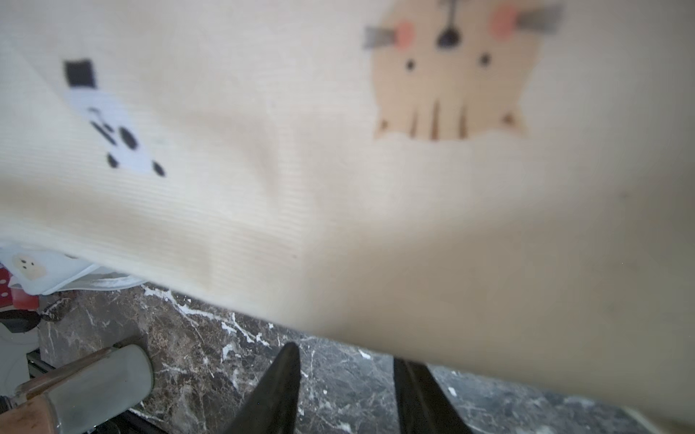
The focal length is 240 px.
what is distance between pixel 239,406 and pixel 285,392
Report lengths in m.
0.218 meters

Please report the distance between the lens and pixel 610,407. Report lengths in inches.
4.6 inches

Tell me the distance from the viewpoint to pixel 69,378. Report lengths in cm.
26.0 centimeters

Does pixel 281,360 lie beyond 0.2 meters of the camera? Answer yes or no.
no

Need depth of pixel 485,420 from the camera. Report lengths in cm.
14.2 centimeters

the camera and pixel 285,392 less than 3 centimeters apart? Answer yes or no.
no

